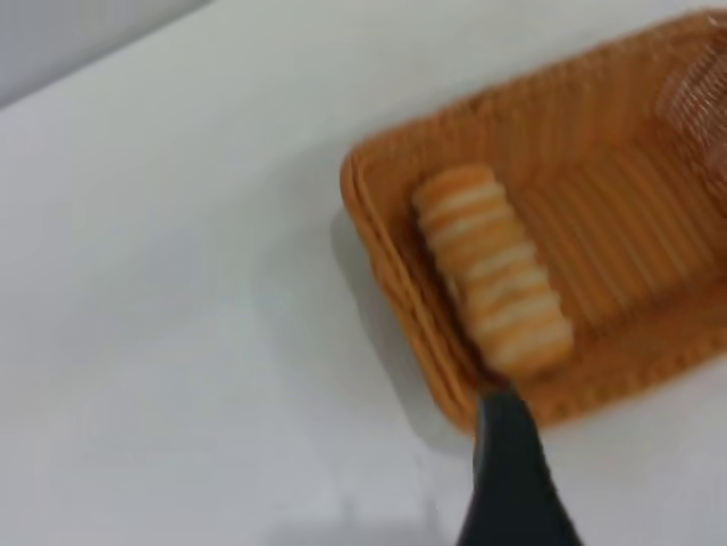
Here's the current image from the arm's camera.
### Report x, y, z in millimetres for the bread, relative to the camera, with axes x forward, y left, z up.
(430, -83, -13)

